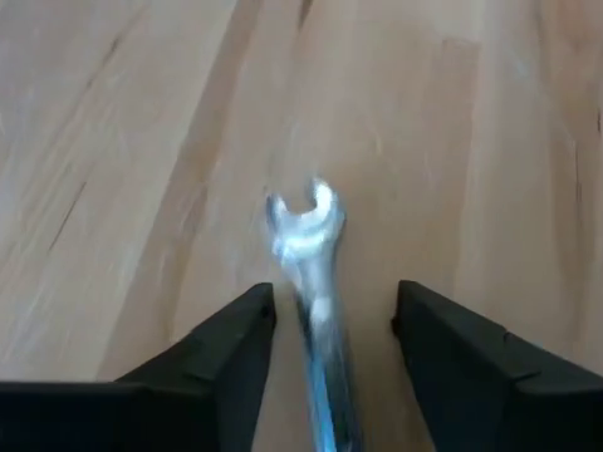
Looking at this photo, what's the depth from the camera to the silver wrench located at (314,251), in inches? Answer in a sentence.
The distance from the camera to the silver wrench located at (314,251) is 3.7 inches.

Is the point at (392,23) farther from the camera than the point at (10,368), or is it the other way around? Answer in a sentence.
Of the pair the point at (392,23) and the point at (10,368), the one farther out is the point at (392,23).

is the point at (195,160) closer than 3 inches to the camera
No.

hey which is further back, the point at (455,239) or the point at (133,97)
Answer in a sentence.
Comparing the point at (133,97) and the point at (455,239), the more distant object is the point at (133,97).

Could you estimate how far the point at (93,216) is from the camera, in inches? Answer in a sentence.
In this image, the depth of the point at (93,216) is roughly 4.2 inches.

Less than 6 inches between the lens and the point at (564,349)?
Yes.

